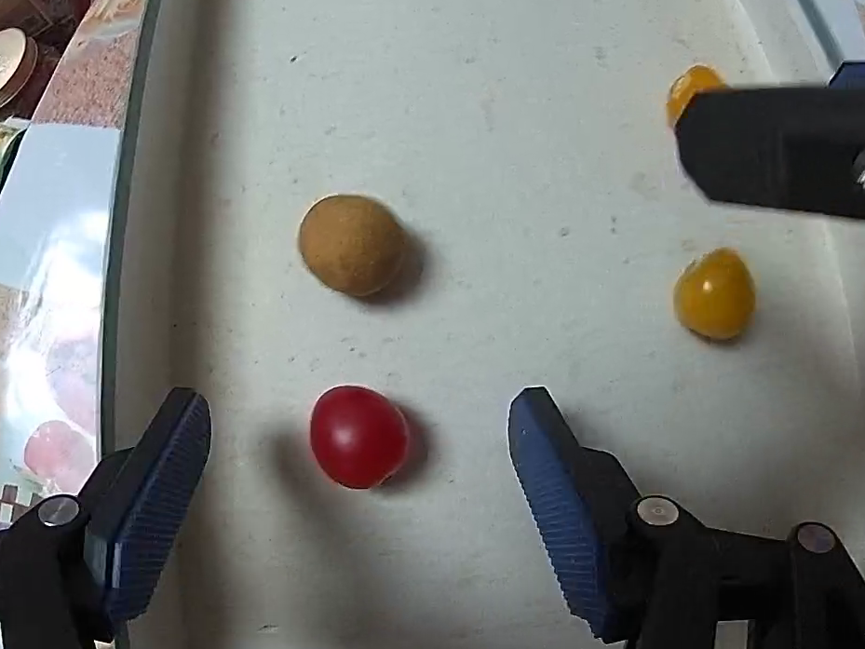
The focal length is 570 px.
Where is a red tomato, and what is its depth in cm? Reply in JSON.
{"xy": [360, 433], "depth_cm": 11.9}
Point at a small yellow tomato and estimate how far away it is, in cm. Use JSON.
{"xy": [712, 294], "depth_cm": 11.9}
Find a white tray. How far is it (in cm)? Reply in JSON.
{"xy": [340, 33], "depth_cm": 17.7}
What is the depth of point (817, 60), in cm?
13.2
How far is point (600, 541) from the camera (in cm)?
6.9
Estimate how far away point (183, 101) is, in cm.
17.1
